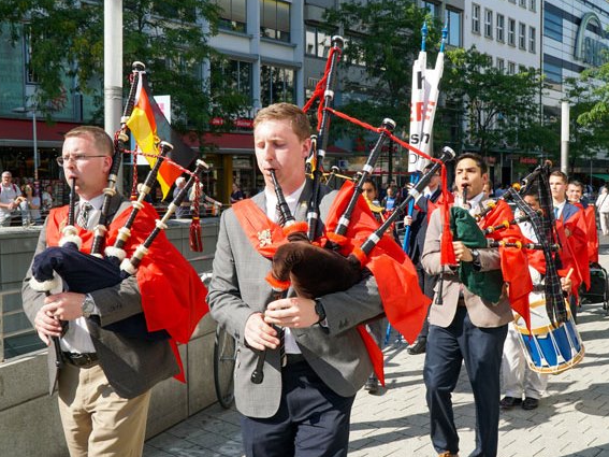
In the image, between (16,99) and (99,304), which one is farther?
(16,99)

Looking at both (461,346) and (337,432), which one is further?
(461,346)

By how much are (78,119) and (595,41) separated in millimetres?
58896

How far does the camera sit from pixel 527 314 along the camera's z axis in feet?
15.9

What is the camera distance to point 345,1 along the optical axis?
37722 mm

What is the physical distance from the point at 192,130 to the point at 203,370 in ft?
52.4

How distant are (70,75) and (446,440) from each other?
52.8 ft

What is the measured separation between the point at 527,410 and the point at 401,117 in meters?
24.8

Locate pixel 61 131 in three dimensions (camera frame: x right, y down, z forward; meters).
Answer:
(-8.25, -3.29, 25.04)

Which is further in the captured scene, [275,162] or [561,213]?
[561,213]

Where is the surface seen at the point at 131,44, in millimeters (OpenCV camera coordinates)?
(-3959, -4211, 16819)

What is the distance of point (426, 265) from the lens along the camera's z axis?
15.0ft

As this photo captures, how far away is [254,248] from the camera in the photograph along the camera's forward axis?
2.77m

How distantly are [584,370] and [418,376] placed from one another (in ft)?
5.84

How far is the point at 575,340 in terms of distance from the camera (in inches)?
243

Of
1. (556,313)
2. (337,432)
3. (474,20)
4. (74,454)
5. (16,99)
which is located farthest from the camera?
(474,20)

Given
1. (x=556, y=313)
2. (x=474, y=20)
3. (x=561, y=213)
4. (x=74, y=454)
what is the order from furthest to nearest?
(x=474, y=20) > (x=561, y=213) > (x=556, y=313) > (x=74, y=454)

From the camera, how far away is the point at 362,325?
2.73m

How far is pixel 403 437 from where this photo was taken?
5510mm

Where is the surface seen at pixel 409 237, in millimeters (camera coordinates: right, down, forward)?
(1204, 98, 8256)

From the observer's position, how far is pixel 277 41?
34.7 meters

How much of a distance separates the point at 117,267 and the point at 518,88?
37583mm

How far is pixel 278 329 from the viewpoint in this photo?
2516 millimetres
